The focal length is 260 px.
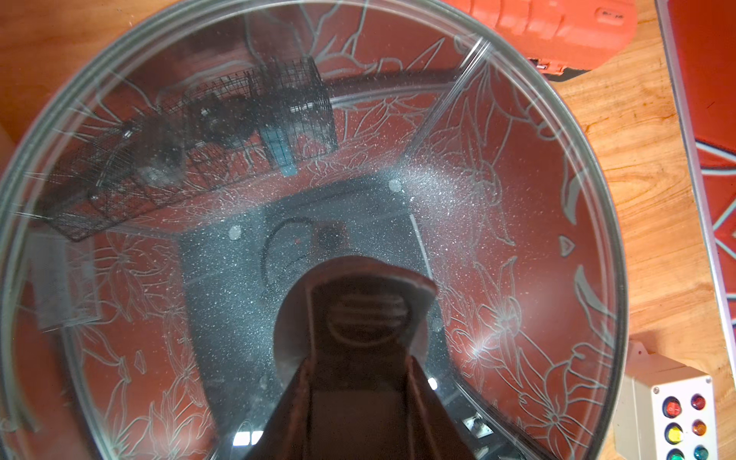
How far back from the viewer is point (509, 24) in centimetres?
17.3

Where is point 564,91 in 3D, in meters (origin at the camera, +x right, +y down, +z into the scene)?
(0.192, -0.116, 0.241)

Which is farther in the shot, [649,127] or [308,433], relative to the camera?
[649,127]

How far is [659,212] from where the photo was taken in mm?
253

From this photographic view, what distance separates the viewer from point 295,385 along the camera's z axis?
0.078 m

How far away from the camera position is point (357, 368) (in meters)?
0.076

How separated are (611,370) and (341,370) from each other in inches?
6.23

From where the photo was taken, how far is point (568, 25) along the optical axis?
0.580 ft

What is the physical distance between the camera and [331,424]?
0.072 meters

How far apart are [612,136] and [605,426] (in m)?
0.239

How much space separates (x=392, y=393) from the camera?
74mm

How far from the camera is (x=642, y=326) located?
0.250m

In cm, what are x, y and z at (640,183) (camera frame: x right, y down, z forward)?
(27.5, -3.7, 25.1)

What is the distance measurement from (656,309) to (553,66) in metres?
0.243

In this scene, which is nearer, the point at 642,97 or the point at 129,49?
the point at 129,49

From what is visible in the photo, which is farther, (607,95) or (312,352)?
(607,95)

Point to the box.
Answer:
(677, 418)

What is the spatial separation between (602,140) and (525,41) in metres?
0.139
